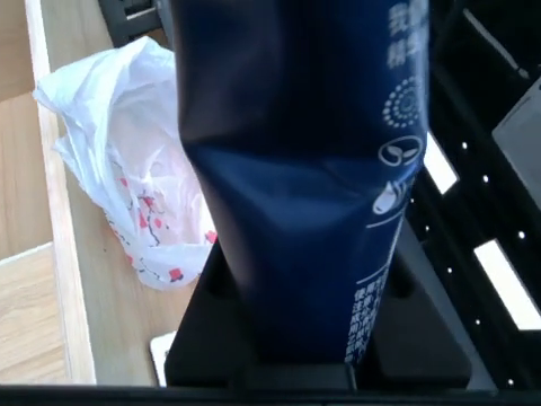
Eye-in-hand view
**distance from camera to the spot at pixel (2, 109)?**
approx. 105.6 centimeters

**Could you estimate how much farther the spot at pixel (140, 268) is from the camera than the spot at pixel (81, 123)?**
approx. 11.0 centimeters

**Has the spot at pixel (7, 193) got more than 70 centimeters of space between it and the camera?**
yes

